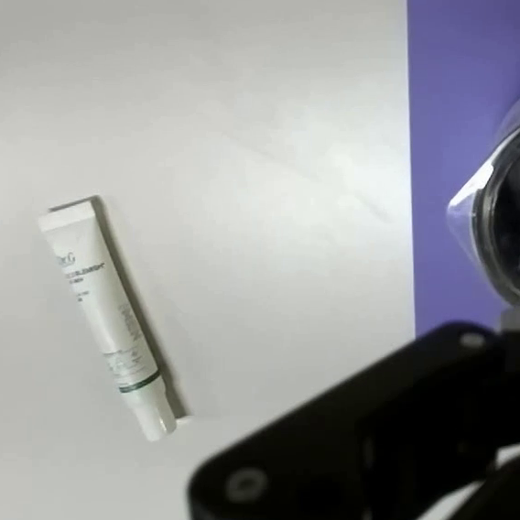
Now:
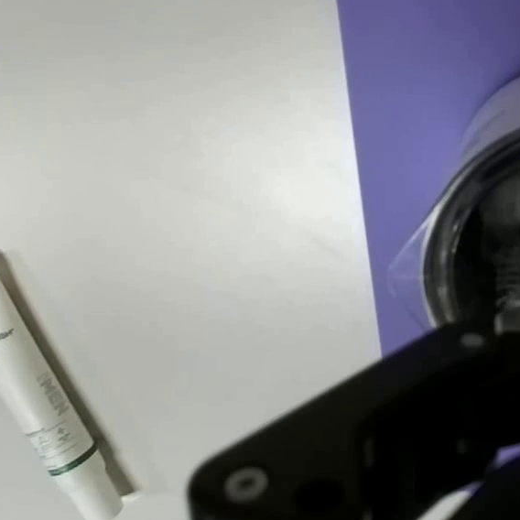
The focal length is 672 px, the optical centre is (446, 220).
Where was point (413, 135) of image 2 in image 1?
[456, 122]
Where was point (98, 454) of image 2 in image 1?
[160, 379]
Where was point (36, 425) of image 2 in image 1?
[114, 347]
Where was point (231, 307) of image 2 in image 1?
[290, 256]
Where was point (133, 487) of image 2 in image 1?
[186, 412]
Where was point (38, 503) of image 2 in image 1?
[100, 422]
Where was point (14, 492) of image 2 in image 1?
[79, 411]
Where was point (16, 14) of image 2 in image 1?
[142, 1]
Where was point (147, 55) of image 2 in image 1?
[246, 42]
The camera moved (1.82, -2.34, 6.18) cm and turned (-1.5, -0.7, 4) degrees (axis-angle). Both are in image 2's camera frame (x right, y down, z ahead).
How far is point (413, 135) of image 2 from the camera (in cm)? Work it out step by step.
In image 1: (456, 122)
Lens distortion: small
Corrected for the turn = (456, 122) rotated by (1.5, 0.7, -4) degrees = (457, 103)
Disparity in x = 457 − 413 = 44 px
Pixels from centre = 457 − 446 = 11 px
Depth = (focal length × move right − pixels from centre × move ahead) / disparity = (672 × 1.82 − 11 × 6.18) / 44 = (1223.04 − 67.98) / 44 = 1155.06 / 44 = 26.3 cm
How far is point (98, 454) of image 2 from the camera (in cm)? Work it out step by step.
In image 1: (160, 379)
Lens distortion: small
Corrected for the turn = (160, 379) rotated by (1.5, 0.7, -4) degrees = (182, 379)
Disparity in x = 182 − 98 = 84 px
Pixels from centre = 182 − 446 = -264 px
Depth = (focal length × move right − pixels from centre × move ahead) / disparity = (672 × 1.82 − (-264) × 6.18) / 84 = (1223.04 − (-1631.52)) / 84 = 2854.56 / 84 = 34.0 cm
